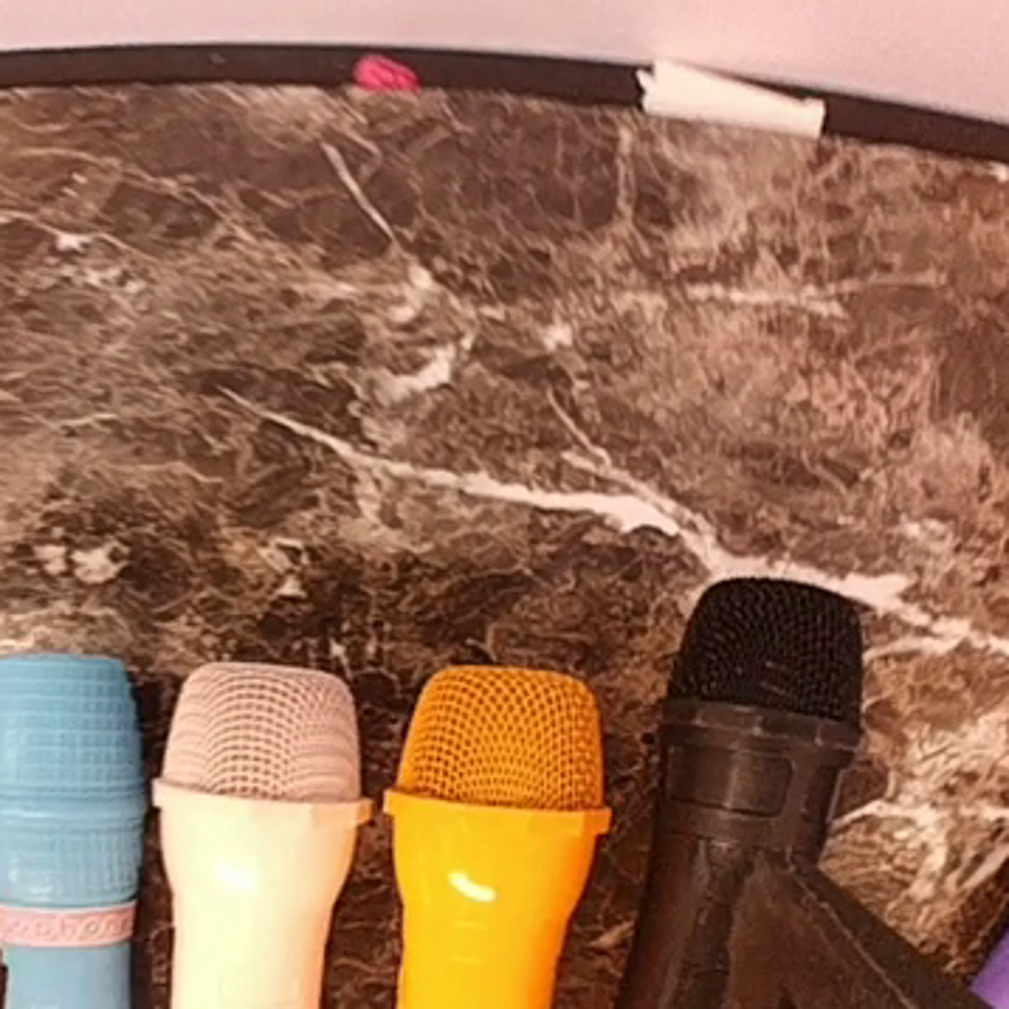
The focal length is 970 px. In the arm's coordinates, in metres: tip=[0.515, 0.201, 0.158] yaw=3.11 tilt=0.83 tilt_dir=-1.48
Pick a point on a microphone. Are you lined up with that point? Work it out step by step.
Microphone: at (494, 807)
Where the gripper would land, going straight down: (436, 868)
Error right in the image: about 0.013 m
Error up in the image: about 0.012 m
Image right, in the arm's axes = (cos(yaw), sin(yaw)) = (cos(3.11), sin(3.11)) = (-1.000, 0.032)
Image up, in the arm's axes = (-sin(yaw), cos(yaw)) = (-0.032, -1.000)
Move = error right * image right + error up * image up = 0.013 * (-1.000, 0.032) + 0.012 * (-0.032, -1.000) = (-0.013, -0.012) m
Goal = tip + move = (0.515, 0.201) + (-0.013, -0.012) = (0.502, 0.189) m
Length of the move = sqrt((-0.013)^2 + (-0.012)^2) = 0.018 m
Lined up (within 0.02 m)? 0.018 < 0.02, so yes
